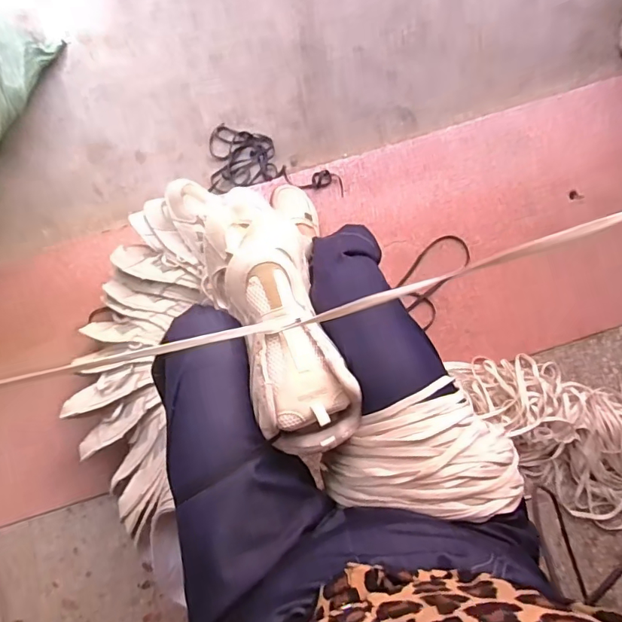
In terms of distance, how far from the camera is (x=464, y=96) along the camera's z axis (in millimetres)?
1022

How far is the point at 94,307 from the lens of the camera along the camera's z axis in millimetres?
917

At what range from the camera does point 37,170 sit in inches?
38.77

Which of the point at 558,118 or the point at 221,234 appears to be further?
the point at 558,118

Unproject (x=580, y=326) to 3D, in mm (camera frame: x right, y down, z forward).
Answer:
(562, 32, 983)

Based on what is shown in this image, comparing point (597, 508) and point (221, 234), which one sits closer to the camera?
point (221, 234)

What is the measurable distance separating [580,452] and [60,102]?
4.169ft

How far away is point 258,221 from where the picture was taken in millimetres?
593

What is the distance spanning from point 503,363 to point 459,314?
0.407ft

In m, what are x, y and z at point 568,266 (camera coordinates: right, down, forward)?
(0.506, -0.088, 0.924)

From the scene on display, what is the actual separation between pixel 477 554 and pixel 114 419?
2.002 feet

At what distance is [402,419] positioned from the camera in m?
0.459

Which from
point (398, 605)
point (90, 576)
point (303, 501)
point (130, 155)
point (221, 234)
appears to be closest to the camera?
point (398, 605)

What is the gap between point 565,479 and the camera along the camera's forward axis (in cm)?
90.4

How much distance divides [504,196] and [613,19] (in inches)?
20.72

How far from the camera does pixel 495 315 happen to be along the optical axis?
95.5 cm

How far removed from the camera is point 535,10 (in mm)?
1078

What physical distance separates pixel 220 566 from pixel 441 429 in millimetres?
244

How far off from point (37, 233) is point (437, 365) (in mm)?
853

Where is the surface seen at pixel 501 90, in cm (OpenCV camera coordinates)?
(41.2, -47.7, 102.0)

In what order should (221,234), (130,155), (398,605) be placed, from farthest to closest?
(130,155), (221,234), (398,605)

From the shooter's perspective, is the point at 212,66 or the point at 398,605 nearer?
the point at 398,605

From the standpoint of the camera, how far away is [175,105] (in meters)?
1.010
